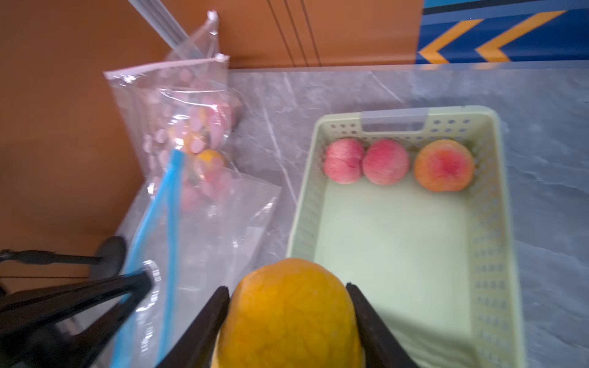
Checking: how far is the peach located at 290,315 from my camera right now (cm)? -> 6.6 centimeters.
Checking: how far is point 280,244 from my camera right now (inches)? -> 14.1 inches.
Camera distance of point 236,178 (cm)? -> 41.2 centimeters.
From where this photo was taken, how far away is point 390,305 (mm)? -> 265 millimeters.
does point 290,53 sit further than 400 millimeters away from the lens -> Yep.
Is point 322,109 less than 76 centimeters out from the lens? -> Yep.
